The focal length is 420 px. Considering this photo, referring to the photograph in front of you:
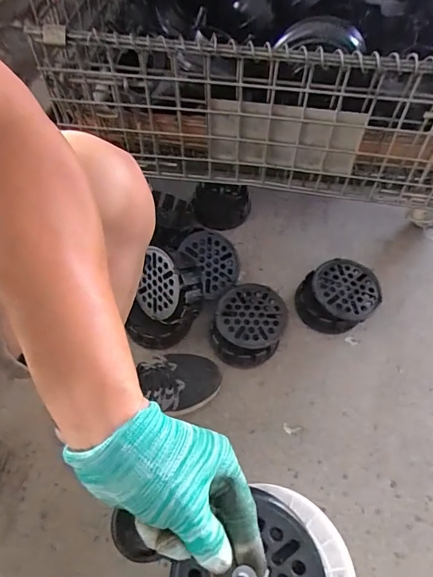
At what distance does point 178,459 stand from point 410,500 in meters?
0.555

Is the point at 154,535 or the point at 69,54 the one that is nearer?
the point at 154,535

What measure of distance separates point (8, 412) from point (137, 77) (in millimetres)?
598

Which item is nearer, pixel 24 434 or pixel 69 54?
pixel 69 54

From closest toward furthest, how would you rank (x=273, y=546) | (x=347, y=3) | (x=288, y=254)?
(x=273, y=546), (x=347, y=3), (x=288, y=254)

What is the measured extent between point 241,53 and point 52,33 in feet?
0.872

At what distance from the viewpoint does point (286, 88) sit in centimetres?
61.6

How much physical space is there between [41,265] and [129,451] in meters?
0.134

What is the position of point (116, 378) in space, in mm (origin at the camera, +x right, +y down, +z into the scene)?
(-67, 60, 279)

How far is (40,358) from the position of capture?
28.5 cm

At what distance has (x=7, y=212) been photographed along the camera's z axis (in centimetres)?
27.8

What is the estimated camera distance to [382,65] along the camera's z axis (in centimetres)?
56.7

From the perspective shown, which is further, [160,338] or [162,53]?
[160,338]

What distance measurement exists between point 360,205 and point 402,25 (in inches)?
12.82

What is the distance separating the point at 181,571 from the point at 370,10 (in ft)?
2.668

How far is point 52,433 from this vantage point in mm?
739

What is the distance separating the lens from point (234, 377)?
777 millimetres

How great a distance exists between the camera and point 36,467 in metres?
0.714

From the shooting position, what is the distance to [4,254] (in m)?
0.284

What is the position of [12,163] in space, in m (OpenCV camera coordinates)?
(-0.133, -0.082, 0.275)

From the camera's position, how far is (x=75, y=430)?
10.93 inches

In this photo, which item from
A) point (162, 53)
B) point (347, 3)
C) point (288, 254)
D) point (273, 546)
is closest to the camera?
point (273, 546)

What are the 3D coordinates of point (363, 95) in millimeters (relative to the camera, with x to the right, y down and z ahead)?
(214, -280, 608)
